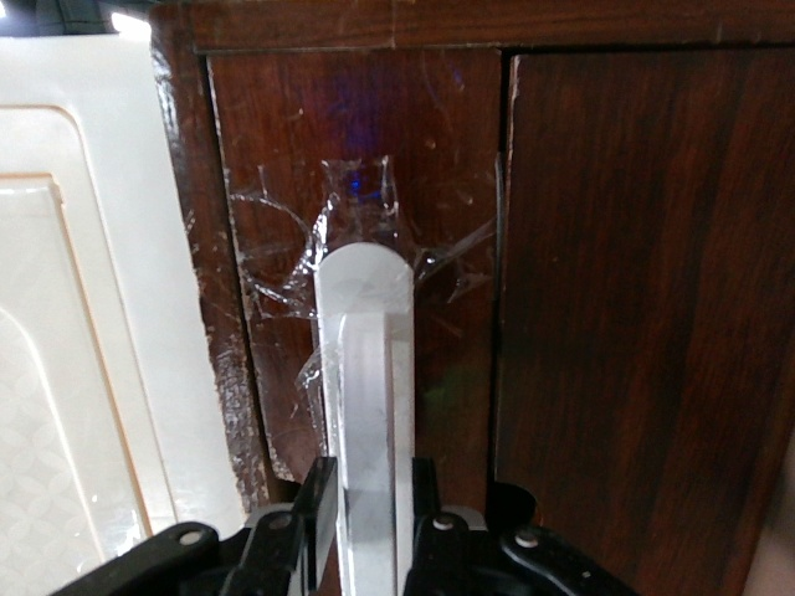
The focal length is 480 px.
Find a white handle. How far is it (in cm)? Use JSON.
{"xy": [364, 371], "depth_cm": 13.7}
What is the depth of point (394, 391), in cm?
14.9
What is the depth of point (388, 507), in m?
0.147
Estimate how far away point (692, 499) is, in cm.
18.6
